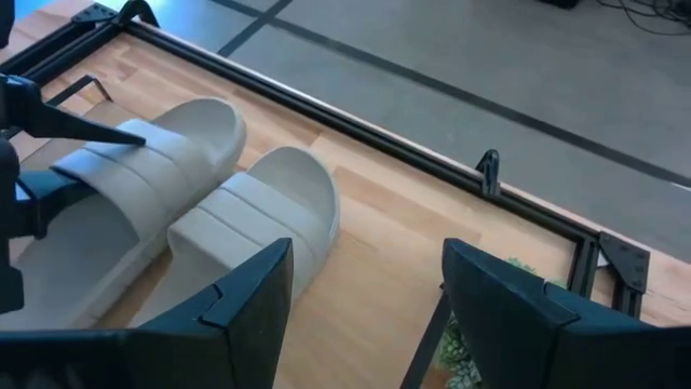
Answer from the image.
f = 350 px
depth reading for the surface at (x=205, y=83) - 24.5 in
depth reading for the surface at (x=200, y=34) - 79.4 in
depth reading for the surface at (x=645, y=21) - 83.4 in
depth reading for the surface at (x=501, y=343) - 3.0 in
